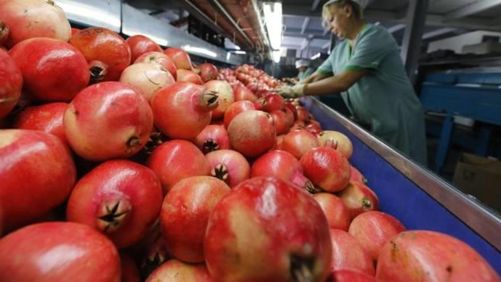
the red pomegranate at (x=117, y=201) distance from viewpoint = 31.5 centimetres
depth of the surface at (x=128, y=111) = 35.5 centimetres
farther from lens, the surface at (x=234, y=241) or the surface at (x=11, y=84) = the surface at (x=11, y=84)
